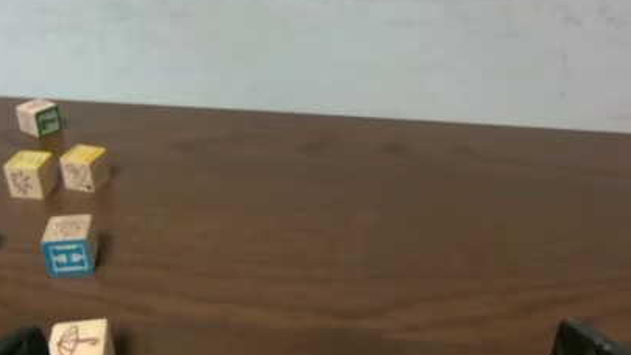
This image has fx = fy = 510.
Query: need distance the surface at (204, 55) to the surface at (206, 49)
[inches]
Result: Just about 0.3 in.
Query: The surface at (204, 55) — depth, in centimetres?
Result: Estimated at 58.5 cm.
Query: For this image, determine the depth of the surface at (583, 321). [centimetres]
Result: About 34.5 cm.
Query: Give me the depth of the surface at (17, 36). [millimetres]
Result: Roughly 572 mm.
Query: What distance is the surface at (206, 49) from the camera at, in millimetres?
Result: 581 mm from the camera.
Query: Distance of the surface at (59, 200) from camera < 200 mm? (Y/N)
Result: N.
